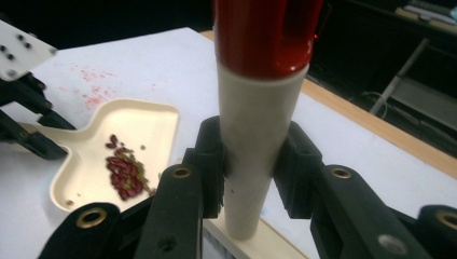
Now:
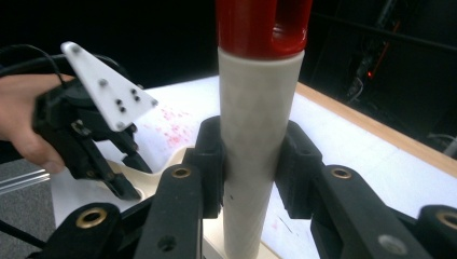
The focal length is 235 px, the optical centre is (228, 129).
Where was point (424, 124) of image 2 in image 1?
[359, 83]
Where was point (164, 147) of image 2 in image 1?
[82, 109]
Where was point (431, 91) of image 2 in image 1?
[366, 52]
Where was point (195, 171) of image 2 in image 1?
on the gripper
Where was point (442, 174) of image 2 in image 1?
[346, 120]
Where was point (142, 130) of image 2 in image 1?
[58, 91]
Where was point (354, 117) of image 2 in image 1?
hidden
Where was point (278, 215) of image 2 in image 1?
hidden
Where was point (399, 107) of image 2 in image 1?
[340, 68]
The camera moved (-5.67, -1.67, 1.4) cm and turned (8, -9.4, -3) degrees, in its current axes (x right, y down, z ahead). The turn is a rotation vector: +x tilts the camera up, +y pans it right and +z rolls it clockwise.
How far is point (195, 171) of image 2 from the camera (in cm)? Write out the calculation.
In image 1: it moves with the camera, so can't triangulate
Depth by eye ≈ 7.2 cm
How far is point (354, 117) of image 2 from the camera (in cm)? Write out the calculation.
In image 1: hidden, so can't triangulate
Depth by eye ≈ 51.8 cm
